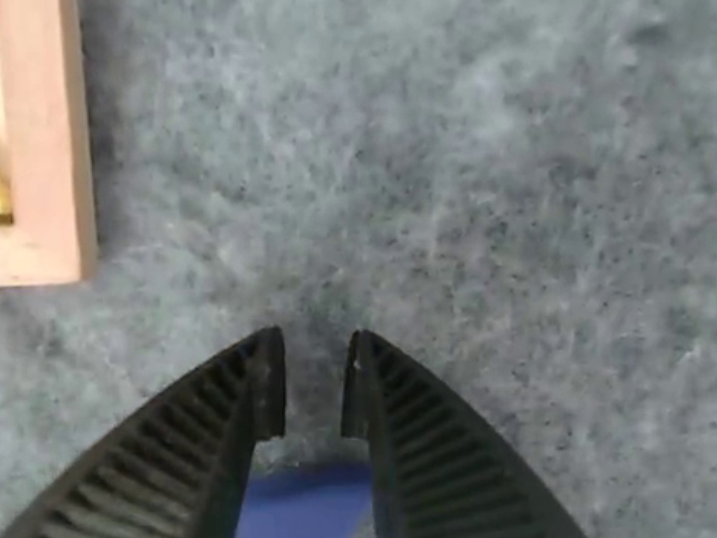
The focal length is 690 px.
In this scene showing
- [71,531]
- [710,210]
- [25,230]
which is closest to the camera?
[71,531]

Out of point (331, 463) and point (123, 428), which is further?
point (331, 463)

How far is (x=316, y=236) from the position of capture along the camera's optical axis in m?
0.12

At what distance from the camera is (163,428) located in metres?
0.10

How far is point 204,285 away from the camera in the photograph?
122mm

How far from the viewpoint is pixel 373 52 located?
11.7 cm

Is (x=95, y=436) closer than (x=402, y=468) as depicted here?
No

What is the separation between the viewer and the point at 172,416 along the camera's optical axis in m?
0.10

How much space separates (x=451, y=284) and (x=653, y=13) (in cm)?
5.9

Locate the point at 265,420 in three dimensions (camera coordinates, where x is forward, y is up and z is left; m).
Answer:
(0.112, -0.025, 0.015)

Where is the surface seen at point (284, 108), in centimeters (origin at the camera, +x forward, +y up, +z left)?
(11.8, 2.8, 1.3)

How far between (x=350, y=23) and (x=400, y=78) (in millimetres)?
13

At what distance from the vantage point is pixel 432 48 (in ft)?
0.39

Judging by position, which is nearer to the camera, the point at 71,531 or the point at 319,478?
the point at 71,531

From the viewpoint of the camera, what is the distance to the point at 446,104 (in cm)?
12.0

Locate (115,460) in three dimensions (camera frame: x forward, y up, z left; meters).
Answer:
(0.092, -0.025, 0.032)

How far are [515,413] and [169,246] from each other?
72mm

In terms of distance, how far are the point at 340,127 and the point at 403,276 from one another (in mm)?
29

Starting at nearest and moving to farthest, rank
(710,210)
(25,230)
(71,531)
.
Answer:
(71,531)
(25,230)
(710,210)

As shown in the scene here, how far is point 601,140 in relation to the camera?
4.89 inches

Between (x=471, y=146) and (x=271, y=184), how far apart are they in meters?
0.04

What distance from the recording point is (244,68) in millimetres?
116
